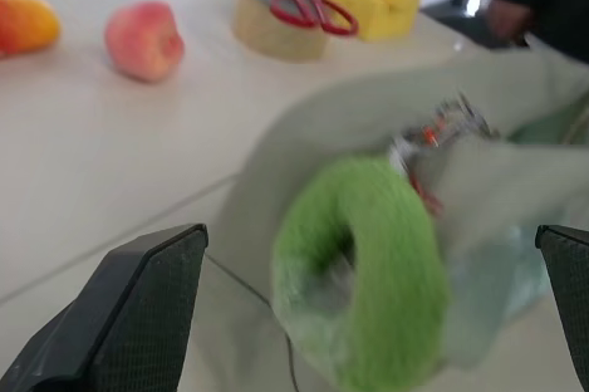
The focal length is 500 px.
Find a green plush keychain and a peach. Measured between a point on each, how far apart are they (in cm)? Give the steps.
Green plush keychain: pixel (372, 342), depth ≈ 11.2 cm
Peach: pixel (143, 40), depth ≈ 37.0 cm
Offset across the image ≈ 21.4 cm
Depth offset = 37.0 − 11.2 = 25.8 cm
Total distance = √(offset across the image² + depth offset²) = √(21.4² + 25.8²) = 33.5 cm
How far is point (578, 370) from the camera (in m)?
0.09
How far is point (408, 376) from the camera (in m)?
0.11
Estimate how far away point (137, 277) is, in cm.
7.1
